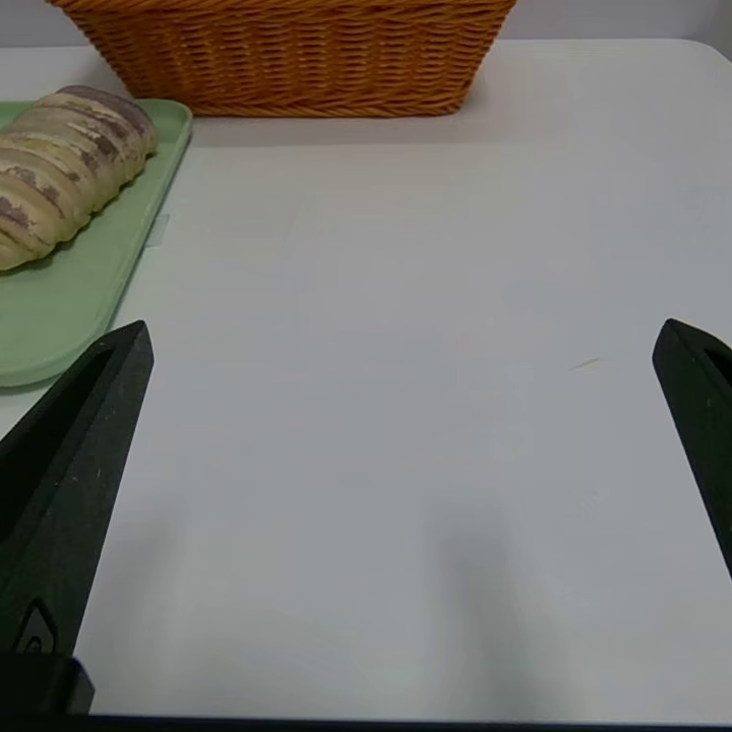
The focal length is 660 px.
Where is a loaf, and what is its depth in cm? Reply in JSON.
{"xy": [40, 177], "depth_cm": 30.9}
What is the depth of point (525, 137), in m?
0.429
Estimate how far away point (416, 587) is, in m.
0.192
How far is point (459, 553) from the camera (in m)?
0.200
